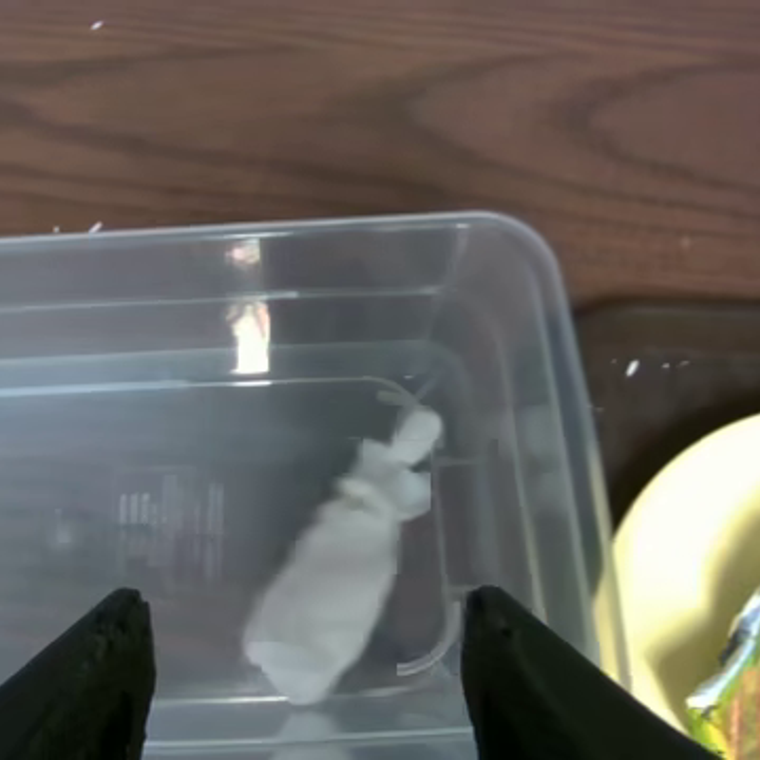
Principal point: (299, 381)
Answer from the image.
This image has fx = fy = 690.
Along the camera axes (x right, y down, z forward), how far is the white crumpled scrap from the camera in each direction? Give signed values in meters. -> (0.015, 0.068, 0.241)
